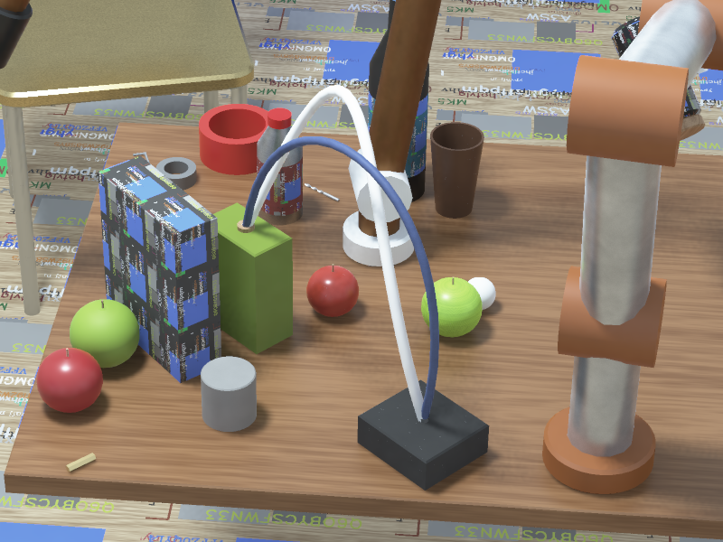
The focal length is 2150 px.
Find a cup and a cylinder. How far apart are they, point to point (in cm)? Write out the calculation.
Cup: at (455, 167), depth ≈ 270.6 cm
Cylinder: at (229, 394), depth ≈ 237.5 cm
Offset in the image plane ≈ 37.6 cm
Depth offset = 270.6 − 237.5 = 33.1 cm
Total distance = √(offset in the image plane² + depth offset²) = √(37.6² + 33.1²) = 50.1 cm
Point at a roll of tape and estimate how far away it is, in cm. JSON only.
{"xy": [181, 168], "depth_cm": 283.1}
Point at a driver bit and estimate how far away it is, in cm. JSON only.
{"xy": [80, 462], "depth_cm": 235.1}
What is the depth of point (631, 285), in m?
2.17
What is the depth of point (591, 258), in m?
2.16
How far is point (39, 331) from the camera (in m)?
3.79
